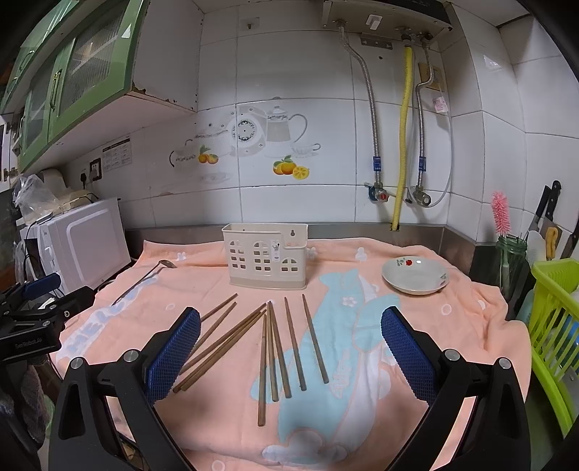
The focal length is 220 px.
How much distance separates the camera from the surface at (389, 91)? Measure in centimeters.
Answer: About 47.1 cm.
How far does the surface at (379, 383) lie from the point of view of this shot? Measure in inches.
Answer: About 10.1 in.
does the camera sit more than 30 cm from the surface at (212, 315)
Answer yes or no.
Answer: Yes.
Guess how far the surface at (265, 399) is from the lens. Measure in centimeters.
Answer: About 25.0 cm.
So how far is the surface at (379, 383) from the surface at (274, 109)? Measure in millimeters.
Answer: About 651 mm.
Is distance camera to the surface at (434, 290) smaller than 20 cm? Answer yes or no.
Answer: No.
